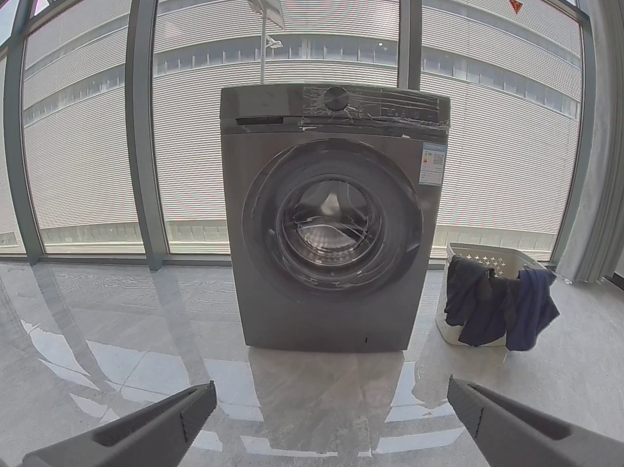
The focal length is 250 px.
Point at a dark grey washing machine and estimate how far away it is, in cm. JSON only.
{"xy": [331, 174], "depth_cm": 60.1}
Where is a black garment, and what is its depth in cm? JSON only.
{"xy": [481, 298], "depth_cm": 72.5}
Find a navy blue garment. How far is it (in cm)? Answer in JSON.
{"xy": [538, 311], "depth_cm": 70.6}
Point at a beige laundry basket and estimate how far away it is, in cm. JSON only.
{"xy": [503, 260], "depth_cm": 96.7}
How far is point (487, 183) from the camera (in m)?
1.39
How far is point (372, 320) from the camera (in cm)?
80.1
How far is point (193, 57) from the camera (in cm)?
104.6
